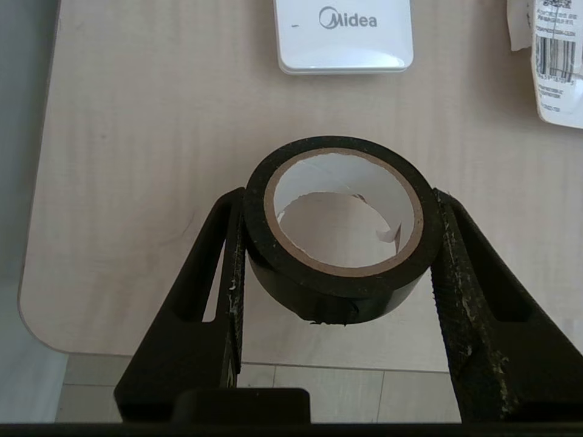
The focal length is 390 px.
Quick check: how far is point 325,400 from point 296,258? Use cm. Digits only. 70.8
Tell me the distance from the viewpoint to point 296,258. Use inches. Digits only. 3.8
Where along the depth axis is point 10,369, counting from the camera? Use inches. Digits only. 8.3
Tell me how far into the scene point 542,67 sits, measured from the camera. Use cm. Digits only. 15.0
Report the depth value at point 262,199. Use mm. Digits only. 108
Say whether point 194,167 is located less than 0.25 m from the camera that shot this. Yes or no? Yes
